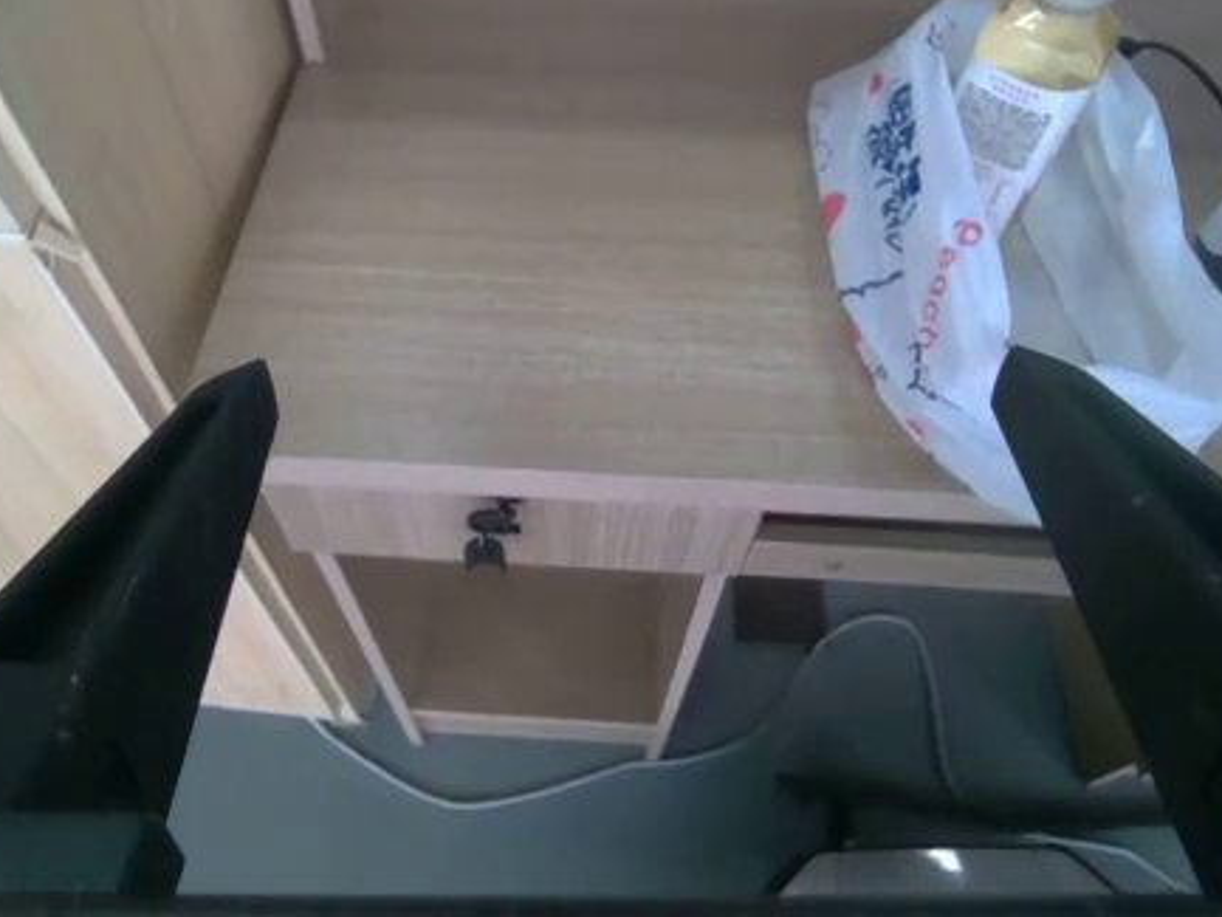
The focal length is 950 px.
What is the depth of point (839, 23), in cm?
66.9
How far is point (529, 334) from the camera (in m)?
0.51
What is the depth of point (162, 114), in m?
0.49
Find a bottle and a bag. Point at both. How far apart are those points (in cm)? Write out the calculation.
Bottle: at (1048, 38), depth ≈ 43.5 cm
Bag: at (1138, 323), depth ≈ 48.6 cm
Gap in the image plane ≈ 14.8 cm
Depth gap = 48.6 - 43.5 = 5.1 cm
Total distance = √(gap in the image plane² + depth gap²) = √(14.8² + 5.1²) = 15.7 cm
